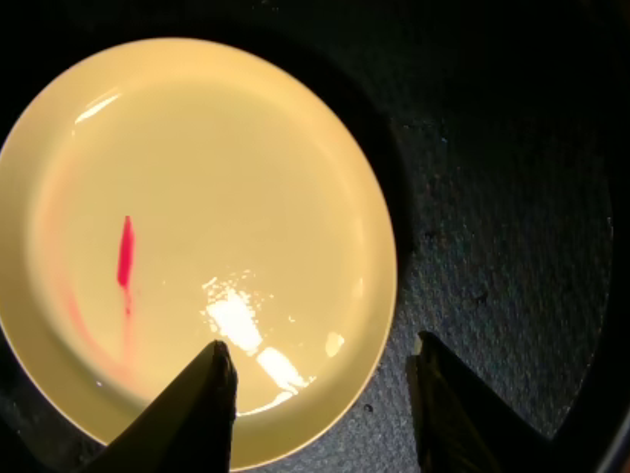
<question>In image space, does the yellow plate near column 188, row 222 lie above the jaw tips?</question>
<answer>Yes.</answer>
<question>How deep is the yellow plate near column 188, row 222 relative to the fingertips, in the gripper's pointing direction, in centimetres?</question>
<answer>The yellow plate near column 188, row 222 is 12.2 cm ahead.</answer>
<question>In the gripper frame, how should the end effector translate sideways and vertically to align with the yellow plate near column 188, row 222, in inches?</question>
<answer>The in-plane displacement from the gripper axis to the yellow plate near column 188, row 222 amounts to 2.1 in left and 1.2 in down.</answer>
